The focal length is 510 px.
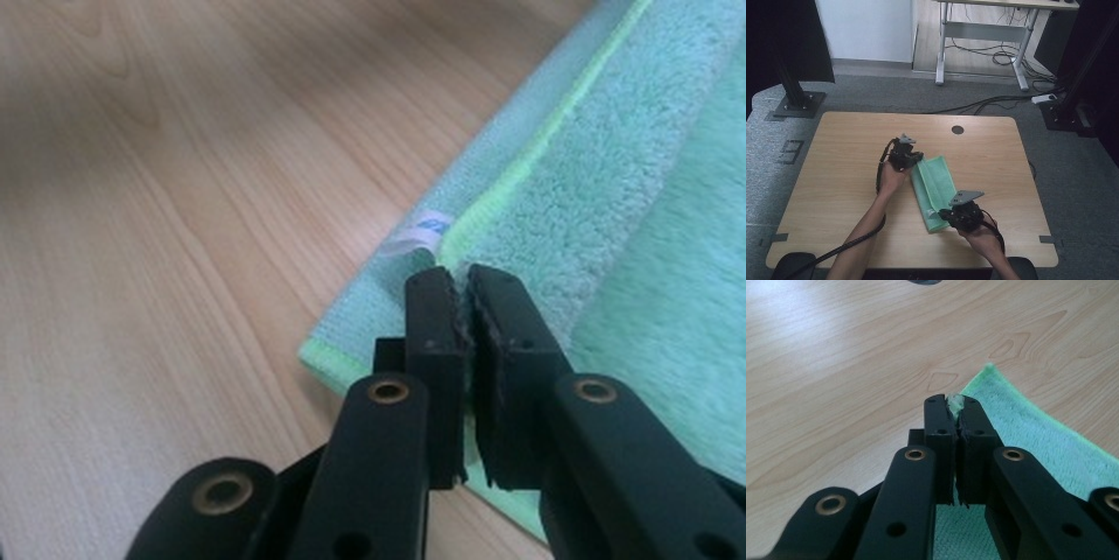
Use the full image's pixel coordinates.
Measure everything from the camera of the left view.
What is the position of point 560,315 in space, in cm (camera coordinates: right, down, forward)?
(5.2, 1.0, 13.7)

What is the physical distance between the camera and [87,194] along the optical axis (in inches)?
8.35

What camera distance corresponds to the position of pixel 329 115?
0.711ft

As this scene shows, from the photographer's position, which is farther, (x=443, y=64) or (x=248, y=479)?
(x=443, y=64)

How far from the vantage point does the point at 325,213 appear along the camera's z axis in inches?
7.61

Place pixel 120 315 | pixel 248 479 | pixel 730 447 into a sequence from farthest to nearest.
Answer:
pixel 120 315 > pixel 730 447 > pixel 248 479

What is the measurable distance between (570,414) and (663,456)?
12mm

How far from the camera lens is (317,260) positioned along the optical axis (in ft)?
0.60

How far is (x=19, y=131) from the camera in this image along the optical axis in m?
0.23

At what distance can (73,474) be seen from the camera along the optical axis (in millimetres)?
160

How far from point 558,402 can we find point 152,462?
0.14 metres

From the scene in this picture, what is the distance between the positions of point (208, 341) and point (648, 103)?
0.17 metres

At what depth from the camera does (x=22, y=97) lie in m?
0.25

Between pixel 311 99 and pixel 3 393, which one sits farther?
pixel 311 99

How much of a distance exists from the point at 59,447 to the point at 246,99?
151mm

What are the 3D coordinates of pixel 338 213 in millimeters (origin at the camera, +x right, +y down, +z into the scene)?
(-12, -25, 193)

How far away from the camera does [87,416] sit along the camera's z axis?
0.552 feet
